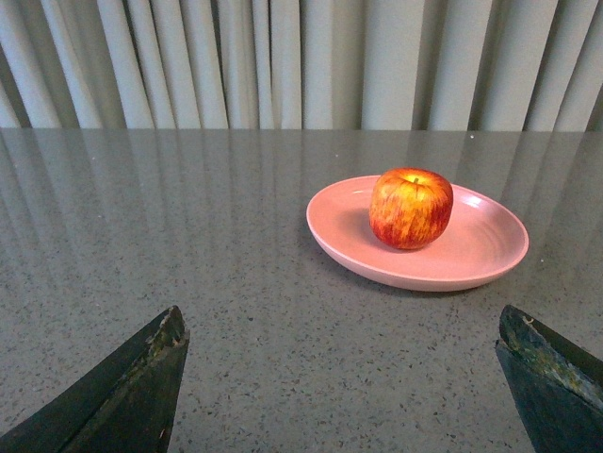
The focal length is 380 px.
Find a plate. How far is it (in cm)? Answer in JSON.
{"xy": [482, 244], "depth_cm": 34.6}
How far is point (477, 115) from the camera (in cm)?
73.3
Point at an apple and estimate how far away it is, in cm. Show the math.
Location: (411, 198)
Edges: (370, 202), (449, 215)
Apparent size = sqrt((449 - 370)^2 + (215 - 202)^2) = 80 px
Physical size ≈ 6.6 cm
Distance from the camera = focal length * physical size / apparent size = 380 * 6.6 / 80 = 31.4 cm
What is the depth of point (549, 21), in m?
0.61
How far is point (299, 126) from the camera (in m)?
0.72
